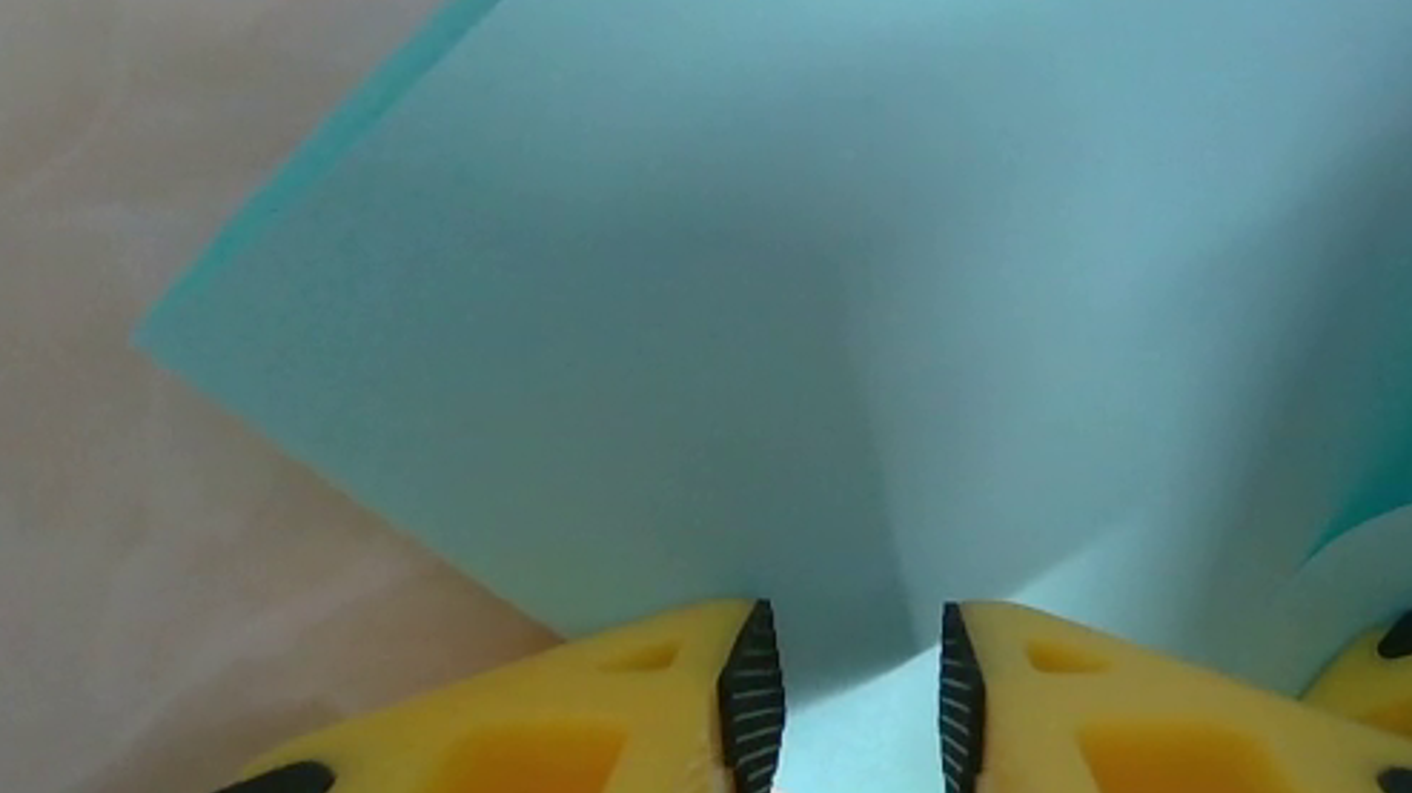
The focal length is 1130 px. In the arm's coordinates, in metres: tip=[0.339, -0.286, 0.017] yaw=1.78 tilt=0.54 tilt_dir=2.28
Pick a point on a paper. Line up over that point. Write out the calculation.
Paper: at (972, 176)
Going straight down, the gripper lands at: (833, 632)
Error right in the image ≈ 0.011 m
Error up in the image ≈ 0.039 m
Image right, in the arm's axes = (cos(yaw), sin(yaw)) = (cos(1.78), sin(1.78)) = (-0.208, 0.978)
Image up, in the arm's axes = (-sin(yaw), cos(yaw)) = (-0.978, -0.208)
Move = error right × image right + error up × image up = 0.011 × (-0.208, 0.978) + 0.039 × (-0.978, -0.208) = (-0.040, 0.003) m
Target = tip + move = (0.339, -0.286) + (-0.040, 0.003) = (0.299, -0.283) m
Distance to move = √((-0.040)² + 0.003²) = 0.040 m
Lined up already (within 0.02 m)? 0.040 ≥ 0.02, so no
